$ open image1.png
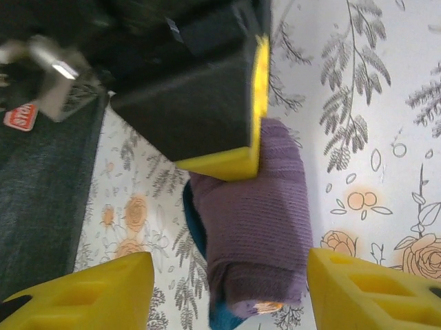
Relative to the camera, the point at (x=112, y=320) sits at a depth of 7 cm.
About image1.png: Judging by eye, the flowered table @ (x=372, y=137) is 14 cm from the camera.
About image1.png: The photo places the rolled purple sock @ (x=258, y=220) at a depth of 11 cm.
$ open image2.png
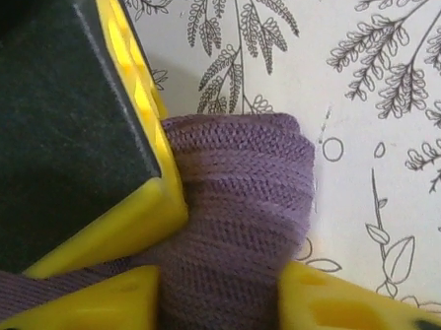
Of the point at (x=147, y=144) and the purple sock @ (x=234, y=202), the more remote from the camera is the purple sock @ (x=234, y=202).
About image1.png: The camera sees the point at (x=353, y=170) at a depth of 14 cm.
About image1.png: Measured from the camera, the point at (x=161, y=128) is 10 cm away.
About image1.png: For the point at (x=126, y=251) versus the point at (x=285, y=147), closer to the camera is the point at (x=285, y=147).
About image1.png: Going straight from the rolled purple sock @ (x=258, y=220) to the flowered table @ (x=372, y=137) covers 8 cm.
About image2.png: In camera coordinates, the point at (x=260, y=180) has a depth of 9 cm.
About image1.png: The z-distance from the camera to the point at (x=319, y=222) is 14 cm.
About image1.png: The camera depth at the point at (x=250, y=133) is 9 cm.
